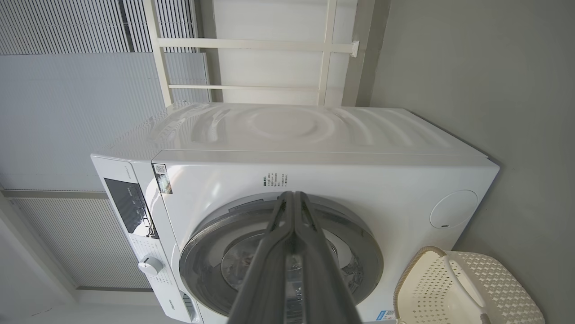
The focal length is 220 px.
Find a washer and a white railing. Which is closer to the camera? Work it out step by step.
Washer: at (196, 172), depth: about 38.3 cm
White railing: at (326, 47), depth: about 98.2 cm
Comparison: 38.3 < 98.2
Answer: washer
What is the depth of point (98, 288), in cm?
188.6
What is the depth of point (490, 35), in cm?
42.7
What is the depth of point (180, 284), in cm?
54.9
